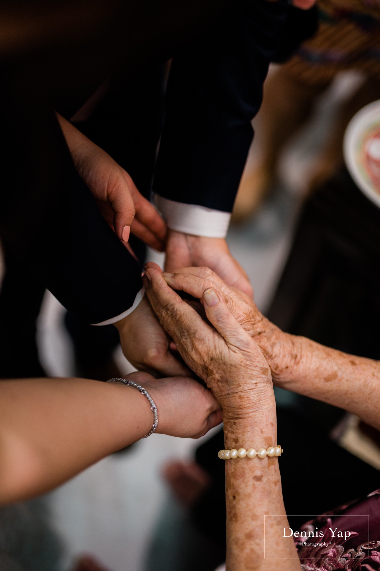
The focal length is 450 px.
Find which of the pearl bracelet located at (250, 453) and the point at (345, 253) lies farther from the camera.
The point at (345, 253) is more distant.
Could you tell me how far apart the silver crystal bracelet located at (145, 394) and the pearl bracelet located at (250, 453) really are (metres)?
The distance is about 0.106 m.
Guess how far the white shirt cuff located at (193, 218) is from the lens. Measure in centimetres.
The depth is 51.6 cm.
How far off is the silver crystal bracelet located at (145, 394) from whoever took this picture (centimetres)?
Approximately 40.4 cm.
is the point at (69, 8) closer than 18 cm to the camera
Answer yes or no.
No
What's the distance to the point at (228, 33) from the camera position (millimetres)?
452 mm or so.
